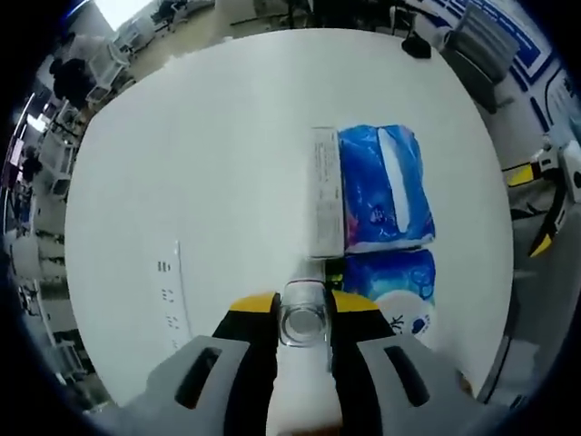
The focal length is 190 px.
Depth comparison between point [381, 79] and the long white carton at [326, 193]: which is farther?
point [381, 79]
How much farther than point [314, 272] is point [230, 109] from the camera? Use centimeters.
4.8
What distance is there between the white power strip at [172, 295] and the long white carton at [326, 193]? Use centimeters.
24.7
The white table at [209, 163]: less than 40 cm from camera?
Yes
